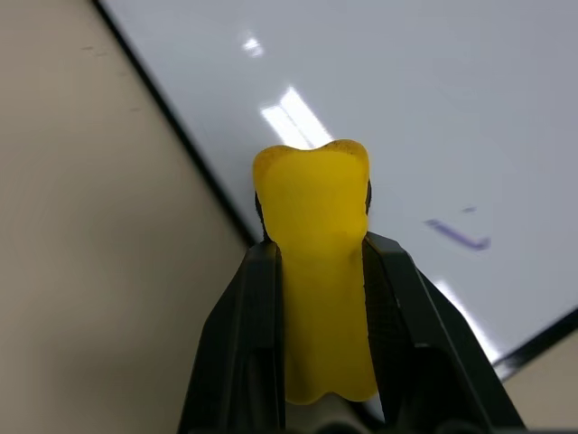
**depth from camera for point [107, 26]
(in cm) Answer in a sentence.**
The estimated depth of point [107, 26] from the camera is 13.5 centimeters.

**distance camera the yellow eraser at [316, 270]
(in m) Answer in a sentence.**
From the viewpoint of this photo, the yellow eraser at [316, 270] is 0.091 meters away.

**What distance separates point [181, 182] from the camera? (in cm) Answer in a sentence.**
In camera coordinates, point [181, 182] has a depth of 12.3 centimeters.

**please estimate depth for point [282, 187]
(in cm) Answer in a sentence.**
The distance from the camera to point [282, 187] is 9.7 centimeters.

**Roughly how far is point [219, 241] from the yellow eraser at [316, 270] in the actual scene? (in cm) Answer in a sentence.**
Point [219, 241] and the yellow eraser at [316, 270] are 4.0 centimeters apart.

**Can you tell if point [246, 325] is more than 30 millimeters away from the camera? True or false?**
true

